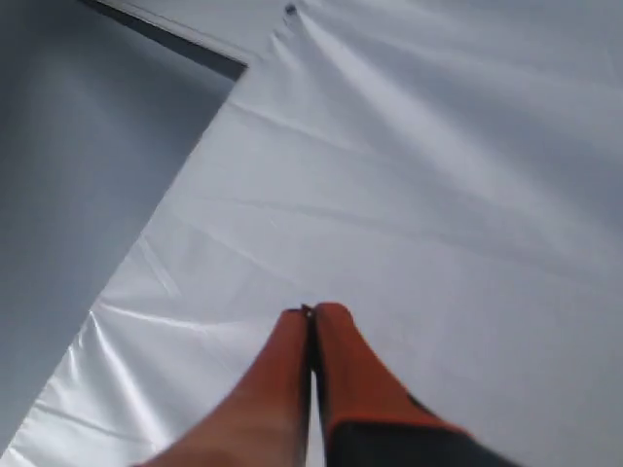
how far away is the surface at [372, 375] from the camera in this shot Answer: roughly 84 millimetres
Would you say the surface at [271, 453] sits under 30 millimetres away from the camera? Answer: no
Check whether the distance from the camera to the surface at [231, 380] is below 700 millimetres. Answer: yes
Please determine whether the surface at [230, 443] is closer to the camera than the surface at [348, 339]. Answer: yes
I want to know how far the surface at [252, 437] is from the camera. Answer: roughly 66 millimetres
